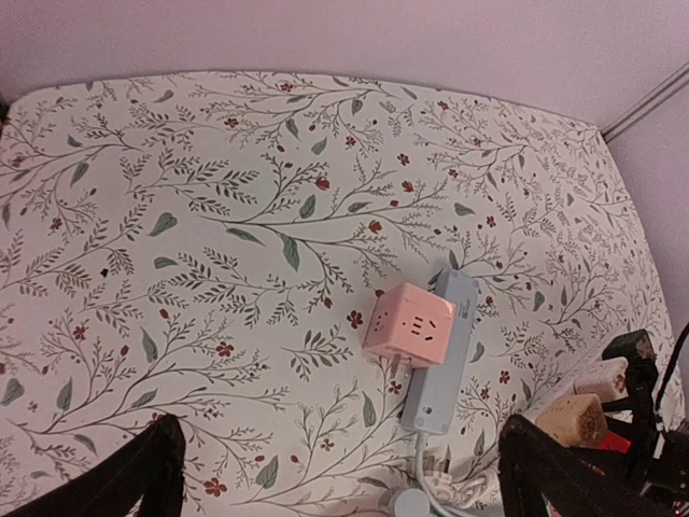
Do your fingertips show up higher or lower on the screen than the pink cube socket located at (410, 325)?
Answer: In the photo, the fingertips appear lower than the pink cube socket located at (410, 325).
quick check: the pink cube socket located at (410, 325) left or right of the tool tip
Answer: To reach the pink cube socket located at (410, 325), the hand has to go right.
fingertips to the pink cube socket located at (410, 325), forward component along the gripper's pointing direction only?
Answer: For the fingertips to be even with the pink cube socket located at (410, 325), the arm must advance 0.190 meters.
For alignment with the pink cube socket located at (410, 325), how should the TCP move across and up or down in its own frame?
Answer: To center the pink cube socket located at (410, 325) on the tool axis, the gripper moves 0.058 meters right and 0.097 meters down.
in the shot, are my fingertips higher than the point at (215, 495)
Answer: Yes.
